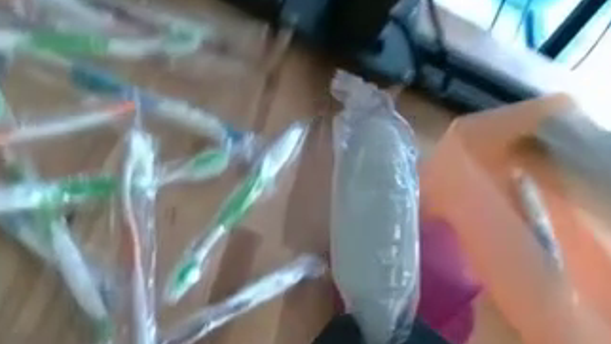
Q: Quick one: depth of the spot at pixel [414, 25]?
A: Somewhere near 58 centimetres.
Q: what depth is the spot at pixel [460, 196] at
A: It's about 44 centimetres away.
Q: I want to know how far the spot at pixel [188, 232] is from the spot at pixel [42, 210].
A: I'd say 8 centimetres.
